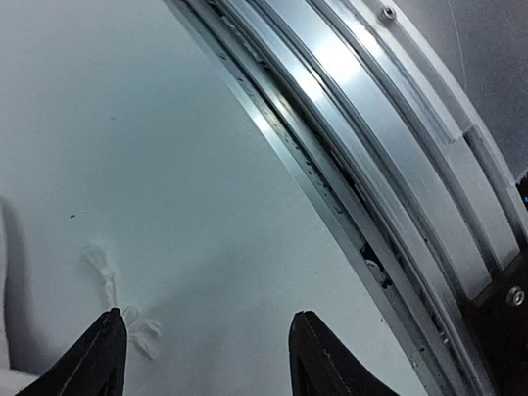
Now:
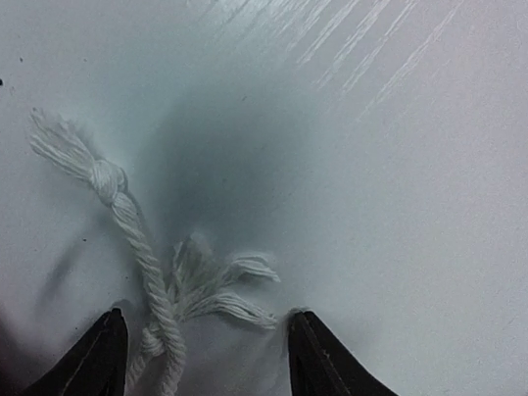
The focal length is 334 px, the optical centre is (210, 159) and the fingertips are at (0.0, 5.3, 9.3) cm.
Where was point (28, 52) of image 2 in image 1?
[89, 206]
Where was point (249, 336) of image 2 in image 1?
[144, 359]
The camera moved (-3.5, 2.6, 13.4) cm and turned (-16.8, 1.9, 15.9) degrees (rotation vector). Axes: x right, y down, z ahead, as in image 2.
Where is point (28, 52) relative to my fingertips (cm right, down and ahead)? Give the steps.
Same point in image 1: (89, 206)
Lens distortion: too large to triangulate
Depth by eye ~ 8.1 cm
Right of the camera ~ -5.1 cm
Down from the camera ~ -3.0 cm
Offset = (right, down, depth) - fingertips = (-5.1, -3.0, 8.1) - (0.0, 5.3, 9.3) = (-5.1, -8.3, -1.2) cm
Between the fingers? no
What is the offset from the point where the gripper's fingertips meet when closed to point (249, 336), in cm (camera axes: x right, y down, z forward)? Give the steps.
Same point in image 1: (144, 359)
Lens distortion: too large to triangulate
Depth by eye ~ 9.9 cm
Right of the camera ~ 1.3 cm
Down from the camera ~ 5.9 cm
Offset = (right, down, depth) - fingertips = (1.3, 5.9, 9.9) - (0.0, 5.3, 9.3) = (1.3, 0.6, 0.6) cm
Between the fingers? yes
